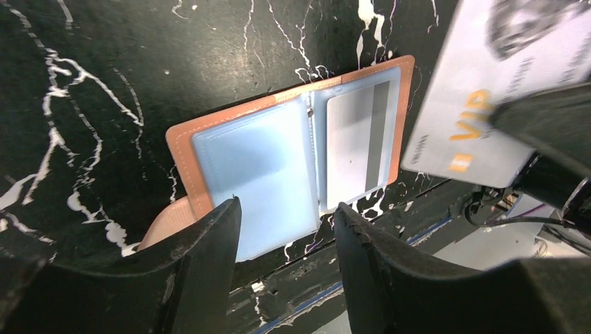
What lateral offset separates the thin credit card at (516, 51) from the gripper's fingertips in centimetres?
9.0 right
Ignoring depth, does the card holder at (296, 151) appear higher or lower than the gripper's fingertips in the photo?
higher
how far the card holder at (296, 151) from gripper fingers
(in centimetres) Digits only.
4.3
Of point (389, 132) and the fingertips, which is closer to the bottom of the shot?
the fingertips
